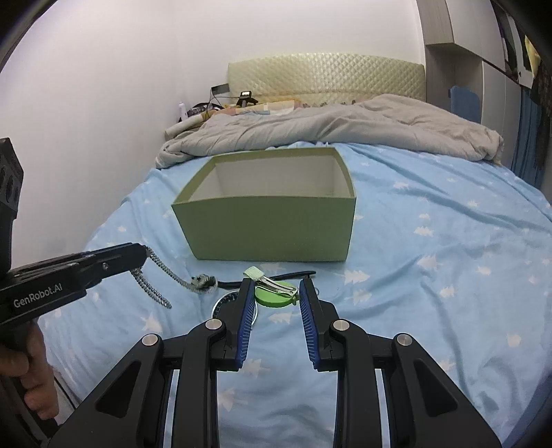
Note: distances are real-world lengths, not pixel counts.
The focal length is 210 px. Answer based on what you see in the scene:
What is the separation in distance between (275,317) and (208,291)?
0.10 m

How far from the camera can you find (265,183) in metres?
0.42

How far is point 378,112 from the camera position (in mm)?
932

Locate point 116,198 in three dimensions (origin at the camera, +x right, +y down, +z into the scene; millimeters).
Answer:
(-912, -180, 975)

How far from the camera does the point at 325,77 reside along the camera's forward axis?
1.35 m

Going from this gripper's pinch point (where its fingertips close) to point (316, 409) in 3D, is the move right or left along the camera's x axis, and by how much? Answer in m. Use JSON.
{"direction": "right", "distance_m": 0.038}

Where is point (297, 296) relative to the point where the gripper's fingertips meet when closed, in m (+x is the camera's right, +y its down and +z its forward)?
(0.012, 0.000, -0.016)

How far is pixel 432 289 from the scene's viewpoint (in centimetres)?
21.7

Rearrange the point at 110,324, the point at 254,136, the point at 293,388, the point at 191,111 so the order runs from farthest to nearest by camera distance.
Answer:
the point at 191,111
the point at 254,136
the point at 110,324
the point at 293,388

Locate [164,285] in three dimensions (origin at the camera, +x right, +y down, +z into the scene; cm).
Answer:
(-16.8, 8.5, 28.7)

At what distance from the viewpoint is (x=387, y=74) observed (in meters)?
1.21

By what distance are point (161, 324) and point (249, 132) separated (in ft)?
2.21

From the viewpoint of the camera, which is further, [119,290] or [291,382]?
[119,290]

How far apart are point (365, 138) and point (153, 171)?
78.6 cm

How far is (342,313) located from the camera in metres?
0.22

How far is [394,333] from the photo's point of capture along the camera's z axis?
189 mm

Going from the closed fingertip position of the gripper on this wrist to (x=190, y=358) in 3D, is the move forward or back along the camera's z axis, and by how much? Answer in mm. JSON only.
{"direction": "back", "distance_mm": 71}

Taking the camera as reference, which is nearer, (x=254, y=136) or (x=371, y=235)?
(x=371, y=235)

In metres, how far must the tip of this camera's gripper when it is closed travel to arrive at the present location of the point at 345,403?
0.09

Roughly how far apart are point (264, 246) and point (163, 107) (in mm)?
1615

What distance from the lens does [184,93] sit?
4.938 ft

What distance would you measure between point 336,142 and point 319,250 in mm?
550

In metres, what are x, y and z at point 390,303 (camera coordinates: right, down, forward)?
(0.140, 0.090, 0.218)

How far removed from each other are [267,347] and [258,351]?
0.037ft

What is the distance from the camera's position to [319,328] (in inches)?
3.00

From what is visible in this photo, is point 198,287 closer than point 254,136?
Yes

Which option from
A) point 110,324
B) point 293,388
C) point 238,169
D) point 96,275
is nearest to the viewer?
point 96,275
